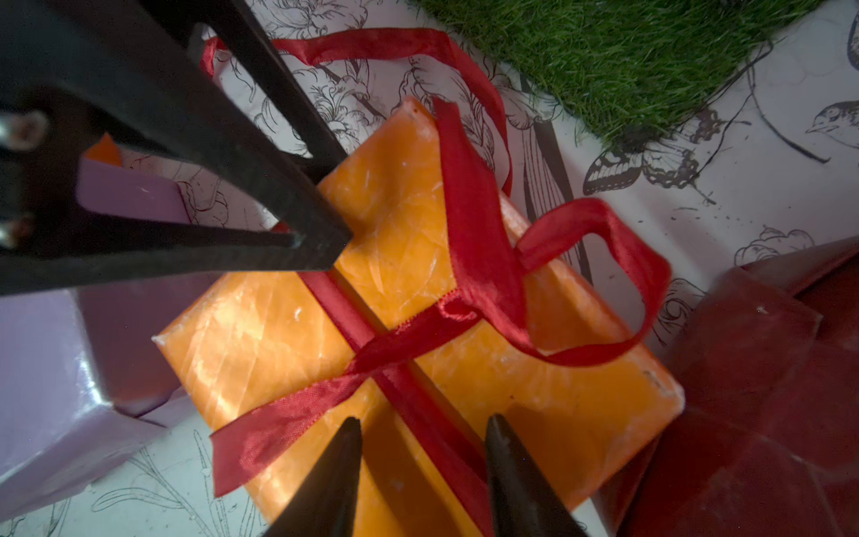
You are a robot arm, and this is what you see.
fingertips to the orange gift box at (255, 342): 0.066 metres
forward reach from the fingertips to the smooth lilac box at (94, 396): 0.020 metres
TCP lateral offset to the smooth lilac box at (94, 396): left 0.130 metres
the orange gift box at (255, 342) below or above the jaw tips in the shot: above
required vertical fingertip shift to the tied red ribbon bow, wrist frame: up 0.047 metres
